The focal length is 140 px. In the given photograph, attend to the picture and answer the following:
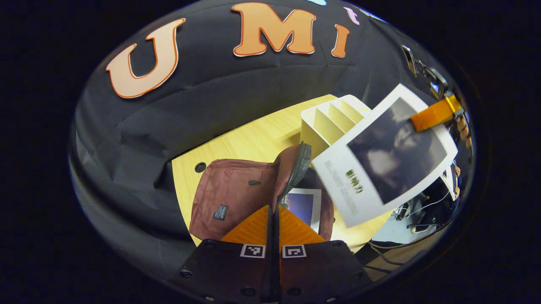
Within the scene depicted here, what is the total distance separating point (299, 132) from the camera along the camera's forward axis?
0.618 meters

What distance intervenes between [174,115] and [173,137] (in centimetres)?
12.1

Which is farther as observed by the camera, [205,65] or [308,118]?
[308,118]

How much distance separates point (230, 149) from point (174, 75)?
41.7 centimetres

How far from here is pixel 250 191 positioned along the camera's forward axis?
37.2 cm

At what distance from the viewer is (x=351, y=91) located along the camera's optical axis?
0.924m

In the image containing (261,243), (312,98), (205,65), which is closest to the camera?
(261,243)

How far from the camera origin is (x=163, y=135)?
0.410 metres

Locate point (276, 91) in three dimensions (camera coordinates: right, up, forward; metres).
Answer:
(0.030, 0.336, 0.573)

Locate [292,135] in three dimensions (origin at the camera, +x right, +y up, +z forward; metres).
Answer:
(0.102, 0.096, 0.607)

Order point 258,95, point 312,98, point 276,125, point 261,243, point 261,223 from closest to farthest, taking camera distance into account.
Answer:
point 261,243 < point 261,223 < point 258,95 < point 276,125 < point 312,98

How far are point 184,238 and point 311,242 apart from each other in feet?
2.217

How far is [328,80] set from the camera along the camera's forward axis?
2.230 ft

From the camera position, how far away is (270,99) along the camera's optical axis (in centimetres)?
60.3

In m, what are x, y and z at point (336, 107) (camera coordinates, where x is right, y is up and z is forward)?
(0.250, 0.198, 0.438)

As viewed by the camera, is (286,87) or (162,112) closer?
(162,112)

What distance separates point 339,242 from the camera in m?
0.062

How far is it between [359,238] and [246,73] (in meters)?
0.761

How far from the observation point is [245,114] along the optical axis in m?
0.604

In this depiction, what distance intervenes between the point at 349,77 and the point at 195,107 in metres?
1.056

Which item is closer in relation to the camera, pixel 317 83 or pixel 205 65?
pixel 205 65

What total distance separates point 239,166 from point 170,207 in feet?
1.416

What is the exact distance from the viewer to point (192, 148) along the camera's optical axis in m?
0.594
